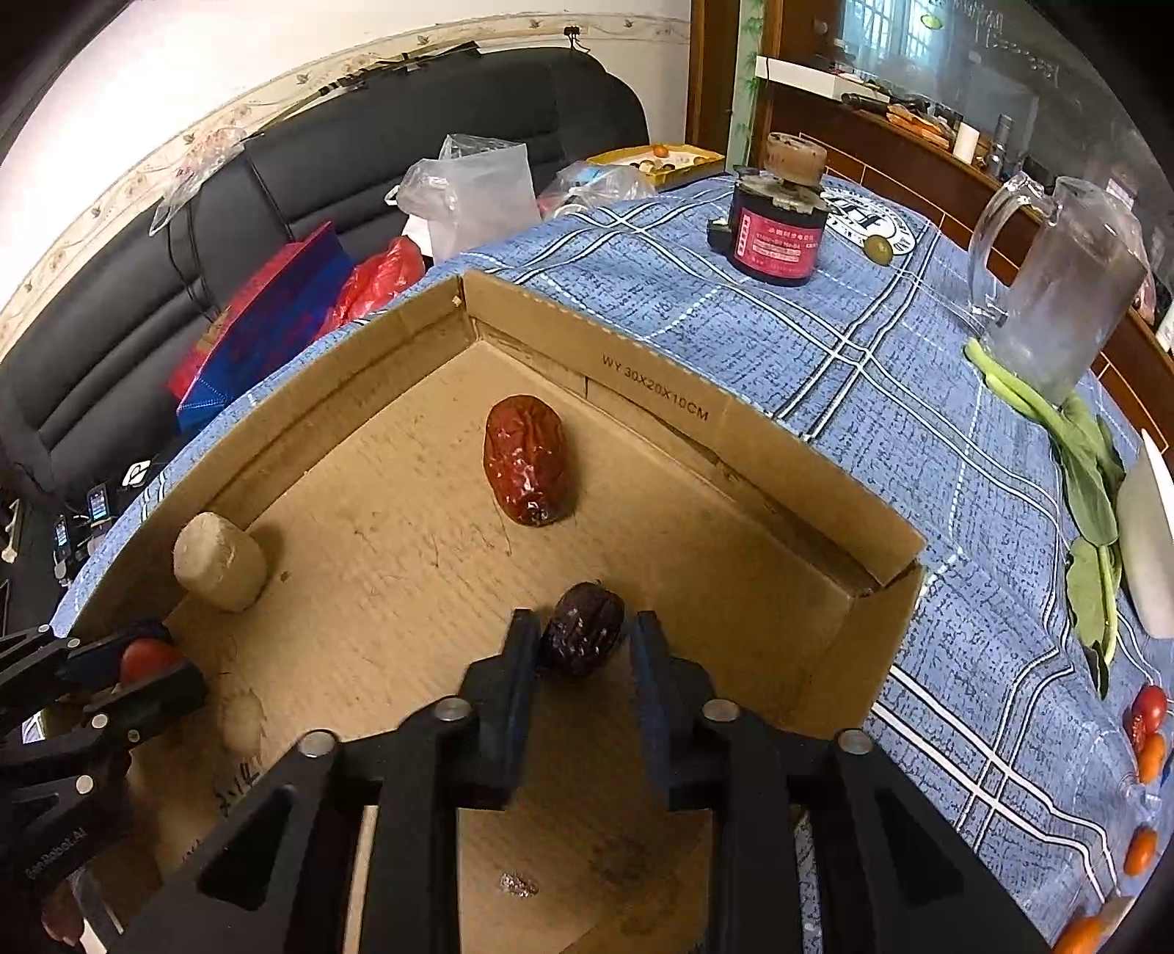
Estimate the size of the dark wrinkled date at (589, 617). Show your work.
Actual size ≈ 2.5 cm
Endpoints: (563, 671), (604, 588)
Size in the image = sqrt((604 - 563)^2 + (671 - 588)^2) = 93 px
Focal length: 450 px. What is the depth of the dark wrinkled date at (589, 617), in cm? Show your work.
Depth = focal length * actual size / size in the image = 450 * 2.5 / 93 = 12.1 cm
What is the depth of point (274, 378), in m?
0.19
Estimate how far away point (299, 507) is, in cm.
15.4
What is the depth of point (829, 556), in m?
0.13
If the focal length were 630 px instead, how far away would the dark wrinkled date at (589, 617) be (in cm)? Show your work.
Depth = focal length * actual size / size in the image = 630 * 2.5 / 93 = 16.9 cm
